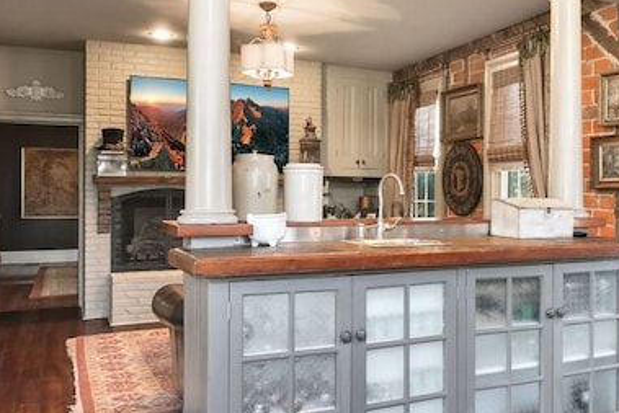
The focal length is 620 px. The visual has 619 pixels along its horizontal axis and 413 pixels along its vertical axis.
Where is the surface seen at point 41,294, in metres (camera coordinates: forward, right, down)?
(8.14, -3.32, 1.10)

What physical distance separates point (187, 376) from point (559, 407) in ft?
5.68

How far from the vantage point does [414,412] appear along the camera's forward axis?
2.60 m

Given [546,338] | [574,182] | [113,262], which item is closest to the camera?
[546,338]

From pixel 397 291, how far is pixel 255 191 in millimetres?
933

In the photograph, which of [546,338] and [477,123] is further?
[477,123]

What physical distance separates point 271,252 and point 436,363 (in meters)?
0.87

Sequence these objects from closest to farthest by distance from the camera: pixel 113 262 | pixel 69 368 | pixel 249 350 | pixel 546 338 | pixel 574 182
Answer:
pixel 249 350
pixel 546 338
pixel 574 182
pixel 69 368
pixel 113 262

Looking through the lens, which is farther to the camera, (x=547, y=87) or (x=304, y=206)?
(x=547, y=87)

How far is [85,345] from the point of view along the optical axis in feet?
17.6

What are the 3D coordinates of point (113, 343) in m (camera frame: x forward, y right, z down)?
(5.44, -1.64, 1.16)

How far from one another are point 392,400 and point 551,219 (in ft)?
4.56

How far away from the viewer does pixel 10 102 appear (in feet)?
22.5

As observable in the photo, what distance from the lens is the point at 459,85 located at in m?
6.36

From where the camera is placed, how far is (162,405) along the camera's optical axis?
3760 mm

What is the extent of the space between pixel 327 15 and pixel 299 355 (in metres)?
3.76

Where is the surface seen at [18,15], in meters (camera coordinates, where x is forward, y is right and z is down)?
(5.70, -2.53, -1.68)

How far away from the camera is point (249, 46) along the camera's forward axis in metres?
4.72

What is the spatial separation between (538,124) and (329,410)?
356 centimetres

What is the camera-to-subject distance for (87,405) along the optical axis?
12.5 ft

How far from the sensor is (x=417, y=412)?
8.55ft

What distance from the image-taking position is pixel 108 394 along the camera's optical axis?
13.2 feet

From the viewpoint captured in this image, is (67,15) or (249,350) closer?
(249,350)
